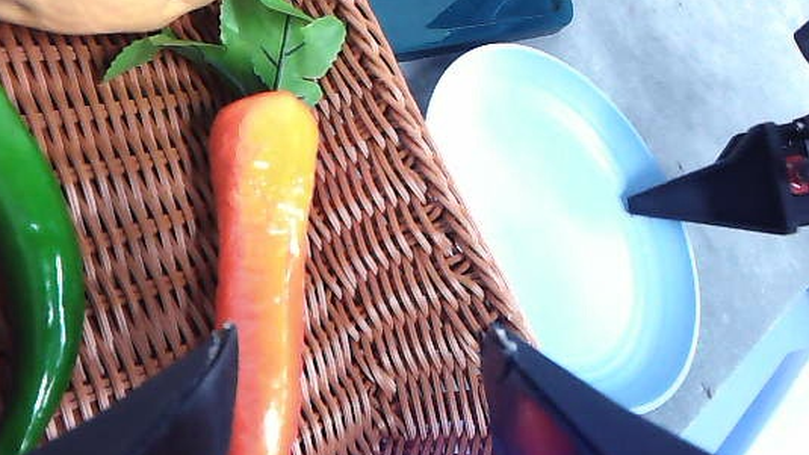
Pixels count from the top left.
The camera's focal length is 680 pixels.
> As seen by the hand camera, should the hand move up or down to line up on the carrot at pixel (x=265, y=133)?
up
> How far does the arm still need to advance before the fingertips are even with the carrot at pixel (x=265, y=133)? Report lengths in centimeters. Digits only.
11.9
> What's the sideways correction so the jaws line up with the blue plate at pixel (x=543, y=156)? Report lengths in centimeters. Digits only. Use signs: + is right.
10.5
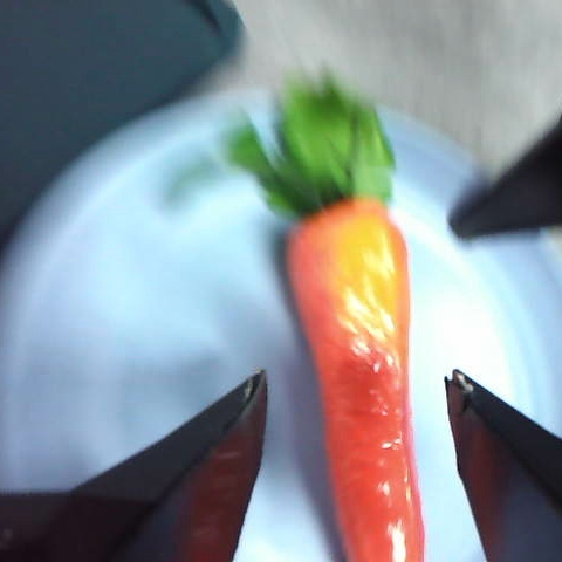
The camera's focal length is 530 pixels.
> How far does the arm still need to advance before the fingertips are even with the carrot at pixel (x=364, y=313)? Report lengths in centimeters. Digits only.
6.9
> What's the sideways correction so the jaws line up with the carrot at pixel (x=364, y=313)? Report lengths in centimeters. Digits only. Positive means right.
0.1
